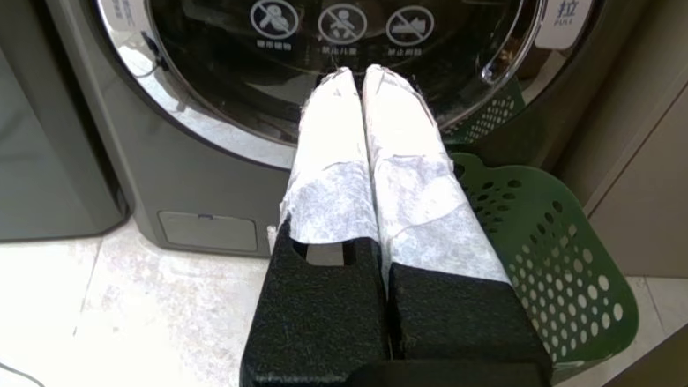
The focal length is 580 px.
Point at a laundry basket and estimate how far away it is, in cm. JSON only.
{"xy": [571, 285], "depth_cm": 81.3}
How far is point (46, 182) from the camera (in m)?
0.917
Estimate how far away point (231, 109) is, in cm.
72.5
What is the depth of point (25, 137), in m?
0.835
